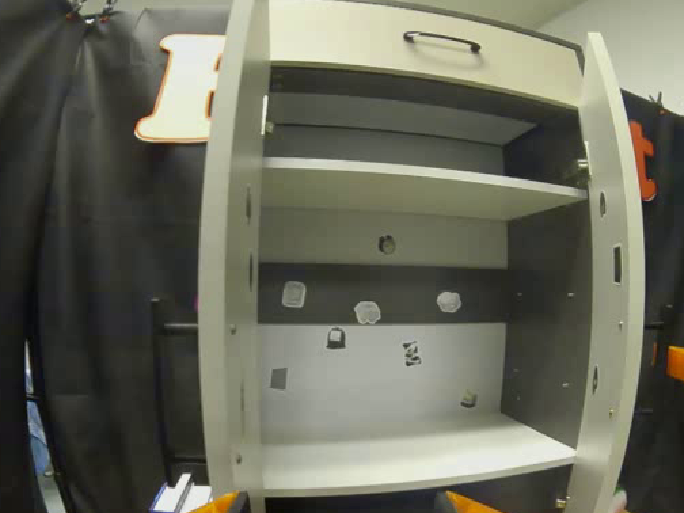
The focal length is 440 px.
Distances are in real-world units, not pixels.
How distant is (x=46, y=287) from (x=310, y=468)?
1.949 feet

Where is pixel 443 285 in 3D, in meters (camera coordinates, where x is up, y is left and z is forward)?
(-0.060, -0.189, 0.794)

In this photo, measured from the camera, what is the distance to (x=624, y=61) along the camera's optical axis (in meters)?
1.371

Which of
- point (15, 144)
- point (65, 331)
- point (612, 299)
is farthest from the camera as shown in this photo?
point (65, 331)

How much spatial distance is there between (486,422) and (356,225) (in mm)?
477

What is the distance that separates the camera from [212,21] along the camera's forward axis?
0.807 m

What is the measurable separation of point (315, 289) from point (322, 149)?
0.954 feet

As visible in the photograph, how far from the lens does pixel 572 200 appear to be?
23.43 inches

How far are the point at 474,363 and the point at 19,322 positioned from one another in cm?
84.3

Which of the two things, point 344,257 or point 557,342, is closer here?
point 557,342

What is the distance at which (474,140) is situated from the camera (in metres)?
0.809

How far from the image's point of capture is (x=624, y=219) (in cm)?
44.6

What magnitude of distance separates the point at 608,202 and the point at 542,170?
0.692 ft

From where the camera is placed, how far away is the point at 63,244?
693 mm

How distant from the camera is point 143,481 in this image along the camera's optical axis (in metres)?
0.705

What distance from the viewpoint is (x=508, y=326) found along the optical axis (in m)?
0.790

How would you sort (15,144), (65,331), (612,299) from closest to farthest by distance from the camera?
(612,299) < (15,144) < (65,331)

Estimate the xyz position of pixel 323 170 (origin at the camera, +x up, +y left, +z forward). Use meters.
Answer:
(0.125, 0.023, 0.541)

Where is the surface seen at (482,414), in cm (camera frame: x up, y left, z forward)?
(-34.6, -27.8, 76.5)

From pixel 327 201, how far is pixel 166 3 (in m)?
0.722

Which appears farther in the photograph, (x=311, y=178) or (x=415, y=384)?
(x=415, y=384)

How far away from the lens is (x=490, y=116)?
664mm

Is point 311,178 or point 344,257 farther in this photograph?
point 344,257
